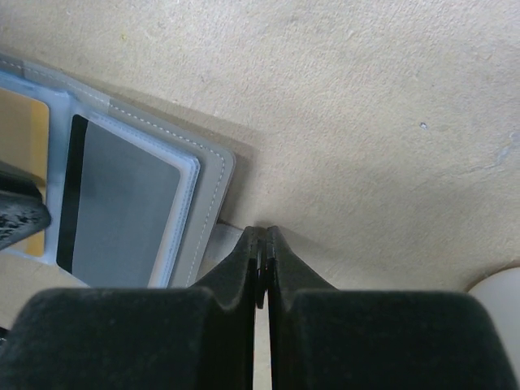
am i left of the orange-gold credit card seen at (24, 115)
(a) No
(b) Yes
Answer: (a) No
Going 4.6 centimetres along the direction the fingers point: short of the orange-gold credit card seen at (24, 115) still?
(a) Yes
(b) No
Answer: (b) No
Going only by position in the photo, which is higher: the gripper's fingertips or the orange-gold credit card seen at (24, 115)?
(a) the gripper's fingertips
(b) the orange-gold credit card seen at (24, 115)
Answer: (b) the orange-gold credit card seen at (24, 115)
